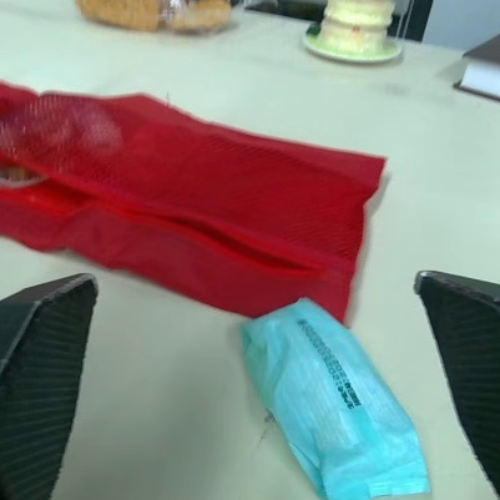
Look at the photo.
Can the hand, opened 3 centimetres, get around the fabric located at 350,437? True or false?
Answer:
False.
I'd like the real length of the fabric located at 350,437, please. (Unit: cm) A rough figure will do. Digits only.
Answer:
9
Pick the nearer of the red pouch located at 243,222 and the fabric located at 350,437.
Answer:
fabric
Can you measure the red pouch located at 243,222 to the fabric located at 350,437? (Unit: cm) A rough figure will do. Digits only.
Answer:
15
